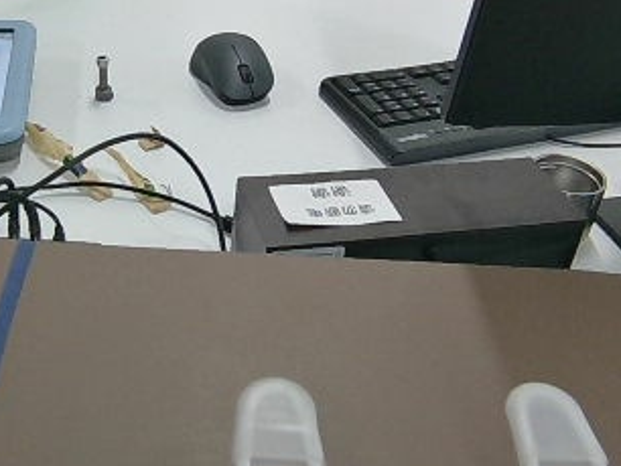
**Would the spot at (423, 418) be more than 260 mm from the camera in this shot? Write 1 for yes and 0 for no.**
1

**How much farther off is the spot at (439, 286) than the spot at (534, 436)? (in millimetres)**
291 mm

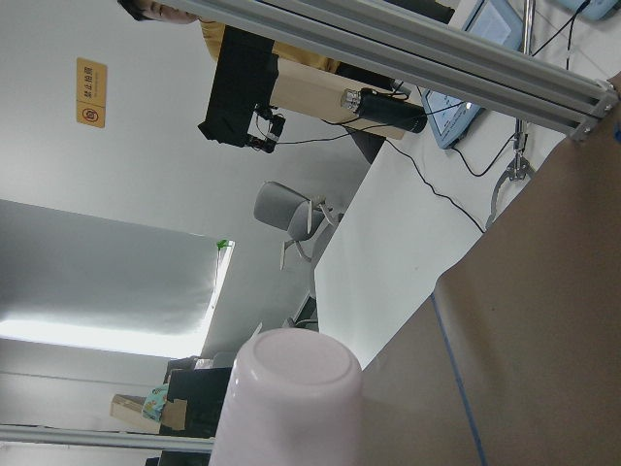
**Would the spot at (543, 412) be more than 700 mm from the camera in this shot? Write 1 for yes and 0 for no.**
0

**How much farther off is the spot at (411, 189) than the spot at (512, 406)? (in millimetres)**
591 mm

